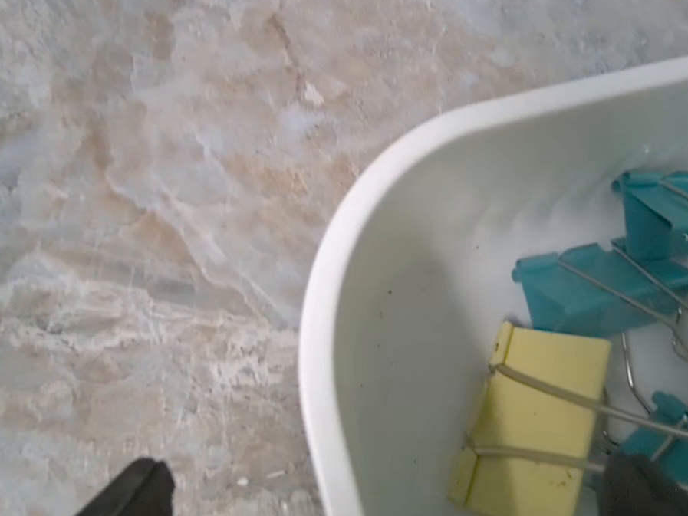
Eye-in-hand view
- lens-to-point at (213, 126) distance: 17.1 cm.
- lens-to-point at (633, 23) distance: 21.4 cm.
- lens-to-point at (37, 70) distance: 16.9 cm.
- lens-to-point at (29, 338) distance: 14.3 cm.
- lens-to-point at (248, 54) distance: 18.2 cm.
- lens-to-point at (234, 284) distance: 15.5 cm.
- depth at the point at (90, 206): 15.7 cm.
